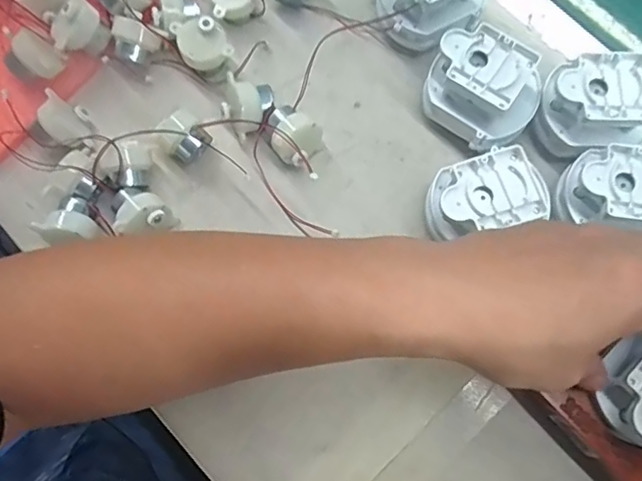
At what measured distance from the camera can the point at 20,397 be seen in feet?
0.791

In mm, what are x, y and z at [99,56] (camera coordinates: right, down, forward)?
(-148, -122, 361)

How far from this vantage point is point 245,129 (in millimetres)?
351

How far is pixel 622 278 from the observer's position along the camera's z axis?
215mm

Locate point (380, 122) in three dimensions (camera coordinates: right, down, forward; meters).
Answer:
(0.041, -0.080, 0.369)

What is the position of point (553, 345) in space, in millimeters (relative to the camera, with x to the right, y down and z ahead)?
(94, 42, 216)

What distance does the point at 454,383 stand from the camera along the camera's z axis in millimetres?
324

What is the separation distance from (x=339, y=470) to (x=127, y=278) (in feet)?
0.560

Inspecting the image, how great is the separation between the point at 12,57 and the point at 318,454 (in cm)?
31.2

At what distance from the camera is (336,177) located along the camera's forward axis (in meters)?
0.358

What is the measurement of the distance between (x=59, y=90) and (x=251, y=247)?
216 millimetres

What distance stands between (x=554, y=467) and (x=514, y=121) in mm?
209

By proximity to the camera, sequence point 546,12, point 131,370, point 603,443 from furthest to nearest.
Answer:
point 546,12
point 603,443
point 131,370

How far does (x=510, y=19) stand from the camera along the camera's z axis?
0.381m

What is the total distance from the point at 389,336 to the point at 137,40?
268 millimetres

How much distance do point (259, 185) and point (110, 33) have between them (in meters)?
0.140

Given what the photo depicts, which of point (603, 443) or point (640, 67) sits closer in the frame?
point (603, 443)

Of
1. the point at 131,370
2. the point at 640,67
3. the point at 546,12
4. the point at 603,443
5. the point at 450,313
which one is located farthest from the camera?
the point at 546,12

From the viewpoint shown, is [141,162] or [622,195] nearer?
[622,195]

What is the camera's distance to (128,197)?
326mm

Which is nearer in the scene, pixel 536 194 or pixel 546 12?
pixel 536 194

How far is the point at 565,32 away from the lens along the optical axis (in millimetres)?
385

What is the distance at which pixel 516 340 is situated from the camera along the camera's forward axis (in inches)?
8.48
